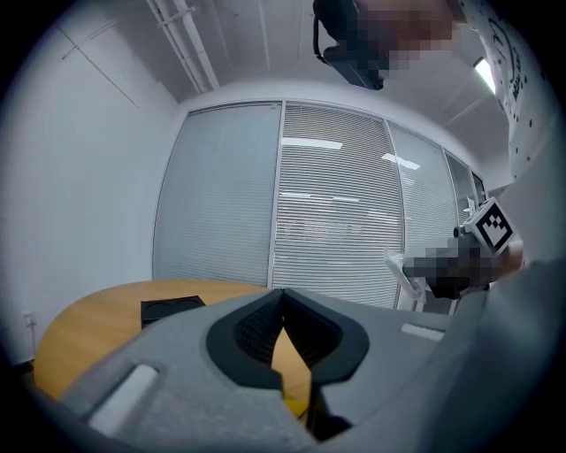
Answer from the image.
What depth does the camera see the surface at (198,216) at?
97.0 cm
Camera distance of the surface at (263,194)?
98.3 cm
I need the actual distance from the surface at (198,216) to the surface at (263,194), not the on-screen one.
55.3 cm
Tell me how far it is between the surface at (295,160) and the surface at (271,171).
21.2 cm
